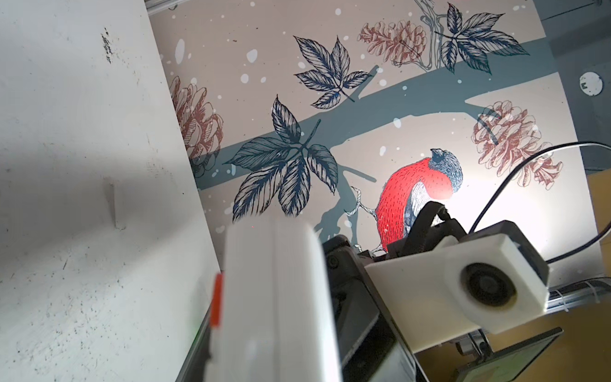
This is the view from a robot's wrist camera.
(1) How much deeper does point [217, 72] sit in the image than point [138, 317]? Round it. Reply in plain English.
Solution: The front-to-back separation from point [138, 317] back to point [217, 72] is 0.42 metres.
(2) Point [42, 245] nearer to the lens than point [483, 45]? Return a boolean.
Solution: true
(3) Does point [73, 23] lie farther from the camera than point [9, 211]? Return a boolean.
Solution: true
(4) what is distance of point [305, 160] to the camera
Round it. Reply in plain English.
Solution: The photo places point [305, 160] at a depth of 0.83 metres.
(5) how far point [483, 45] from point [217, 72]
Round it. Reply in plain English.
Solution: The direct distance between point [483, 45] and point [217, 72] works out to 0.68 metres.
